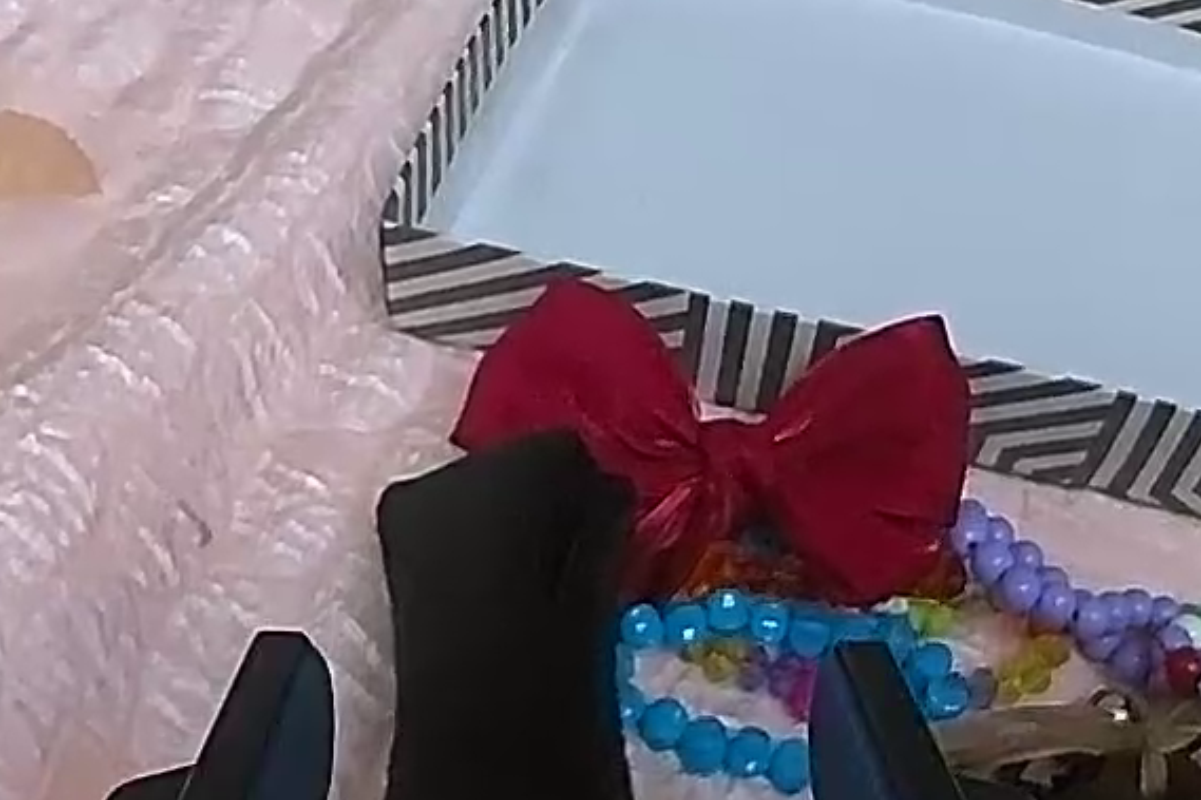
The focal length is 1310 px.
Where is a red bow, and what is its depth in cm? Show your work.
Pixel: (855, 465)
Opposite edges: (462, 414), (963, 468)
Apparent size = √((963 - 462)² + (468 - 414)²) = 504 px
Real size ≈ 11.0 cm
Distance from the camera = focal length · real size / apparent size = 1310 · 11.0 / 504 = 28.6 cm
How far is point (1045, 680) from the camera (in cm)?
26.6
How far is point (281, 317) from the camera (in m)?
0.32
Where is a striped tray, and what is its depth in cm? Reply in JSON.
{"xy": [1043, 427], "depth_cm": 29.5}
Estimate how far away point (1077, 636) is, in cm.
27.2
